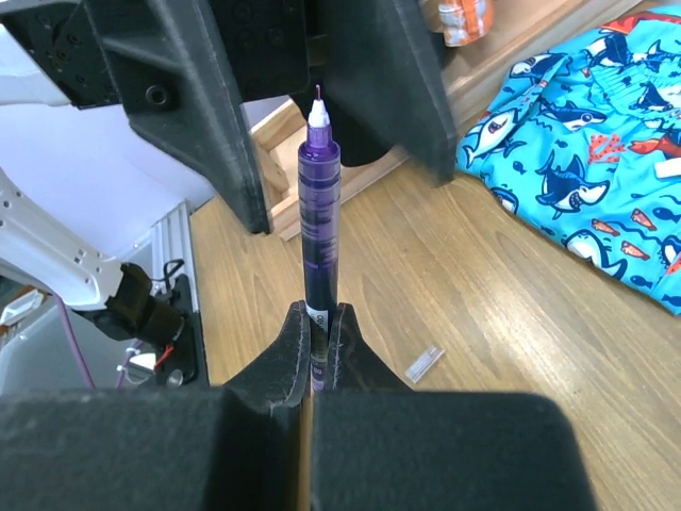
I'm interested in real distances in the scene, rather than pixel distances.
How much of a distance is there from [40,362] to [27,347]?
0.319 ft

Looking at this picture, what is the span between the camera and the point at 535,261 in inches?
15.84

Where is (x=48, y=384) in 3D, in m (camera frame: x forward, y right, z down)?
(0.736, -0.526, 0.227)

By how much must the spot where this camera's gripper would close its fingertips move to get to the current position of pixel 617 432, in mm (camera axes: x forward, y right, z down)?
(158, 210, 110)

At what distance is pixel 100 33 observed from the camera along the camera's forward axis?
114 millimetres

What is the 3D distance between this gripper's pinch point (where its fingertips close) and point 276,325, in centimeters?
39.9

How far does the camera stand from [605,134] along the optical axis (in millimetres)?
389

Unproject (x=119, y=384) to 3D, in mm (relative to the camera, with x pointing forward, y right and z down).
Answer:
(627, -339, 193)

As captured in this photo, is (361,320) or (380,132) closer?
(380,132)

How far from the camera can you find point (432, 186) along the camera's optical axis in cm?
51.5

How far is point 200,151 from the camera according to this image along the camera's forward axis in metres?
0.107

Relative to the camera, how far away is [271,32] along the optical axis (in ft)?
0.445

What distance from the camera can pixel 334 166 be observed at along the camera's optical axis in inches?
3.69

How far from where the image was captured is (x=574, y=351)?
1.140ft

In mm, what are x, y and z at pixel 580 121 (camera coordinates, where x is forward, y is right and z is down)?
(428, 245, -140)

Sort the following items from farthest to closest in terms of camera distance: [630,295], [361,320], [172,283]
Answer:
1. [172,283]
2. [361,320]
3. [630,295]

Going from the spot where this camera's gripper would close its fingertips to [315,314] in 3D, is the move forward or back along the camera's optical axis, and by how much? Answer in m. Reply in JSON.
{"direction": "back", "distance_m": 0.022}

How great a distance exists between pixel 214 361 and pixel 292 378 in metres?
0.516

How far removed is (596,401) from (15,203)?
1.782 ft

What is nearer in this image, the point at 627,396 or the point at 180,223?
the point at 627,396

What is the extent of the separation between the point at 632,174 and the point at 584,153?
4.6cm

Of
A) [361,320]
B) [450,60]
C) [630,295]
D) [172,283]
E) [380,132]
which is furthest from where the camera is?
[172,283]

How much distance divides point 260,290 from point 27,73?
392mm

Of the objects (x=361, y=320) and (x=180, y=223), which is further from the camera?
(x=180, y=223)

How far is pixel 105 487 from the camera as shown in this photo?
30 mm

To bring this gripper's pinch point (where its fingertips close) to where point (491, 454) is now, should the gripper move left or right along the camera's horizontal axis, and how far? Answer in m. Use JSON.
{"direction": "right", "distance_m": 0.017}

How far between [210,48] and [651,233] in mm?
372
